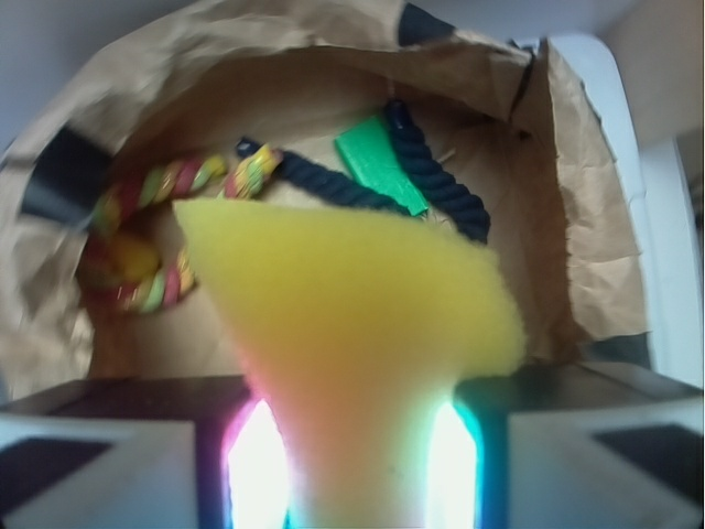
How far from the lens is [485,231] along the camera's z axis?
0.184m

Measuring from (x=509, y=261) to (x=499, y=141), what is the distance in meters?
0.062

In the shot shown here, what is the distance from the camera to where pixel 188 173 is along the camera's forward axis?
0.595 feet

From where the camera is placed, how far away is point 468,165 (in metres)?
0.186

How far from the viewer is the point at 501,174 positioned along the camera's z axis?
0.603ft

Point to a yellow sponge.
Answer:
[353,320]

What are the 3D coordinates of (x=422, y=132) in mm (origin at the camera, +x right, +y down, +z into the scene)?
(44, -70, 183)

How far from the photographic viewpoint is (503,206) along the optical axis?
0.186m

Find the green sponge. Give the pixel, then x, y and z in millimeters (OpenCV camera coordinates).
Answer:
[381,162], at (23, -54, 182)

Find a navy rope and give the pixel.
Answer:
(441, 186)

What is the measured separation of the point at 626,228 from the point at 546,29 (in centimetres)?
13.8

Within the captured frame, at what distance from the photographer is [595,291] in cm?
11.3

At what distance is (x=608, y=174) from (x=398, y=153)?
0.308 feet

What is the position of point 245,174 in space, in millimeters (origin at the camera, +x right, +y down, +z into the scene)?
(-44, -47, 179)

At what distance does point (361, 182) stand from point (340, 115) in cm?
3.7

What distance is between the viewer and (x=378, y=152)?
0.182 meters

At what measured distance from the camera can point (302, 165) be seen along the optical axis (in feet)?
0.601
